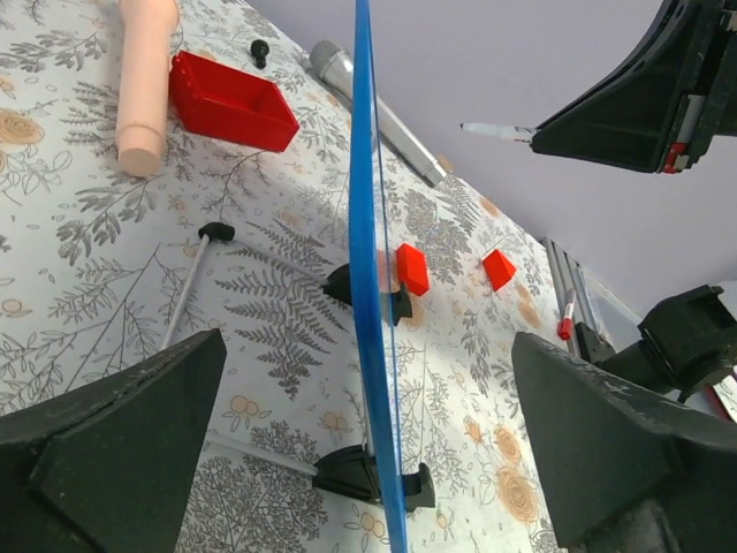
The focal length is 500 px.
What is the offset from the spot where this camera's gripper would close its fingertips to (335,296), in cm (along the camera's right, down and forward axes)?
(-2.4, -0.5, 23.0)

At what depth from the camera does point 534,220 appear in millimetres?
808

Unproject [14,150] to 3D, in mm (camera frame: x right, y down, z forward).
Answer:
(-205, -73, 285)

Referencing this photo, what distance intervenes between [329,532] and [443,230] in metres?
0.40

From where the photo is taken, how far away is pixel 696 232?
2.562 feet

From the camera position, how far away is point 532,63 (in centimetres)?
67.8

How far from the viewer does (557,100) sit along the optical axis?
700mm

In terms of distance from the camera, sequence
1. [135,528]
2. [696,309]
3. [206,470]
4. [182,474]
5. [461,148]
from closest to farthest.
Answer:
[135,528] < [182,474] < [206,470] < [696,309] < [461,148]

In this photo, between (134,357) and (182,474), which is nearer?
(182,474)

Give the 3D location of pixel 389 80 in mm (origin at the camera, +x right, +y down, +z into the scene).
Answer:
(30, -283, 714)

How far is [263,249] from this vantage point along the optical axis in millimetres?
365

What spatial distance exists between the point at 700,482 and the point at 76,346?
0.825ft

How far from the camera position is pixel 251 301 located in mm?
325

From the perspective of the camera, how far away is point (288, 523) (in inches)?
9.58

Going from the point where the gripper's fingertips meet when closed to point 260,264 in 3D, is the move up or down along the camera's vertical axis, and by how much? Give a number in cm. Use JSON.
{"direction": "up", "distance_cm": 2.9}

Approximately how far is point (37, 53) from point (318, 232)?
0.24 m

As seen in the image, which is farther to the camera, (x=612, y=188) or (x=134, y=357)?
(x=612, y=188)

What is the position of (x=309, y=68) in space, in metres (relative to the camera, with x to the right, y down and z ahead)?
(-0.078, -0.273, 0.652)

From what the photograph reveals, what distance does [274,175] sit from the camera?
43.7 cm

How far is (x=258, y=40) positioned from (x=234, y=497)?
1.632 feet

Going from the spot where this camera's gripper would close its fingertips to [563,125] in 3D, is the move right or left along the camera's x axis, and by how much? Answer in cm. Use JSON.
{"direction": "right", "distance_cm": 13.4}

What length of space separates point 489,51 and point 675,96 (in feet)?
1.41

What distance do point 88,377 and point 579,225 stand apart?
0.75 meters

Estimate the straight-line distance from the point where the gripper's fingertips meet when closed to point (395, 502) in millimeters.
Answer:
58

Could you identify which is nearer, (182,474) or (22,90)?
(182,474)

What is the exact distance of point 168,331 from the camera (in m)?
0.26

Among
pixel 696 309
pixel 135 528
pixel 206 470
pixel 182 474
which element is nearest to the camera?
pixel 135 528
